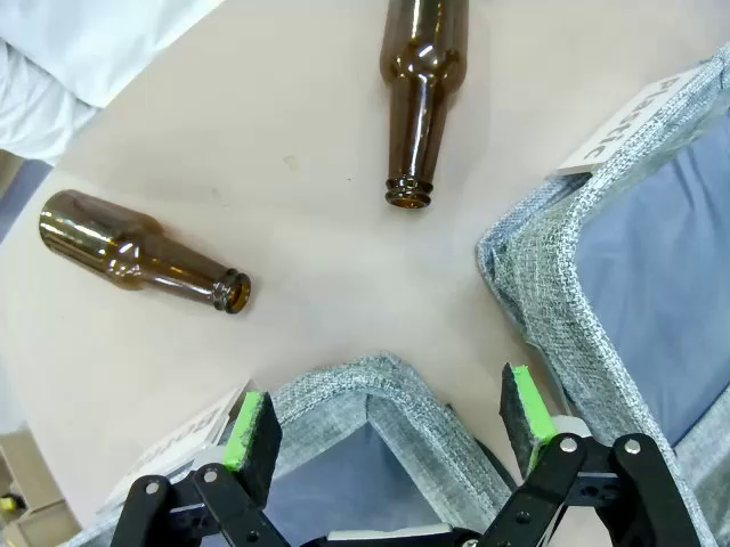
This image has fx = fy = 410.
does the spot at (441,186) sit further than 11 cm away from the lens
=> yep
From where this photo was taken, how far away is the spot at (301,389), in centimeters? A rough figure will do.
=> roughly 20 cm
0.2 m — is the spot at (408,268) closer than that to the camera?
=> nope
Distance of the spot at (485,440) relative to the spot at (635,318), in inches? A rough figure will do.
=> roughly 5 in
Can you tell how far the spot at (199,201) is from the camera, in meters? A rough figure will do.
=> roughly 0.29 m
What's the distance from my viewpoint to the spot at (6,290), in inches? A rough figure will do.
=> roughly 13 in
